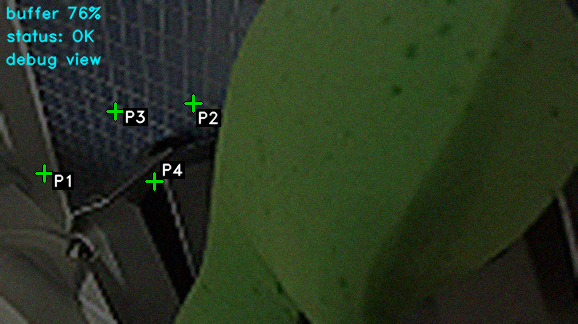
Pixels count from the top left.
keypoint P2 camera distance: 26.0 in
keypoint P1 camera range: 40.7 in
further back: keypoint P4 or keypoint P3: keypoint P3
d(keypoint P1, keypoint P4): 32.2 in
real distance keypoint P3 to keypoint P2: 10.4 in
